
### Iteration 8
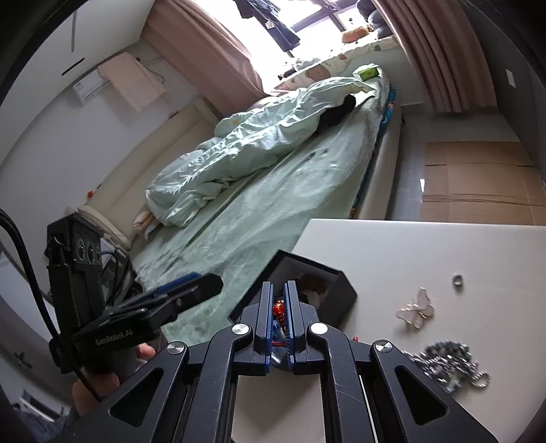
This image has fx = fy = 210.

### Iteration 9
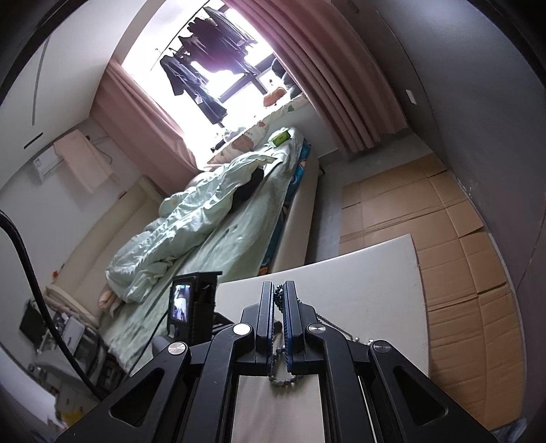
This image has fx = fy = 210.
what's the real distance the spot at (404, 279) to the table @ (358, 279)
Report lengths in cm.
6.8

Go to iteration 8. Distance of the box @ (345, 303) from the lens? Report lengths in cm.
21.2

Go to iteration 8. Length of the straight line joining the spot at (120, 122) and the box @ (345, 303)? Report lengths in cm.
258.1

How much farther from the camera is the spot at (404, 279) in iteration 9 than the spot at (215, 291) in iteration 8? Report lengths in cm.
6.5

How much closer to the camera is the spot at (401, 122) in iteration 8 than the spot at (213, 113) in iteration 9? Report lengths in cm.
78.1

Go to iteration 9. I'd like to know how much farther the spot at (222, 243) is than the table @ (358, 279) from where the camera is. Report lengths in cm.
43.5

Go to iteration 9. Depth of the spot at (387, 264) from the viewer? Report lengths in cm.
25.3

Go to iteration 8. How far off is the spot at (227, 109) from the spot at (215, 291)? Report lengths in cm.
236.4

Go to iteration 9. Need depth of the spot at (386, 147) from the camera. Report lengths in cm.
131.0

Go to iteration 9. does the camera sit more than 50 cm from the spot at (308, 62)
Yes.

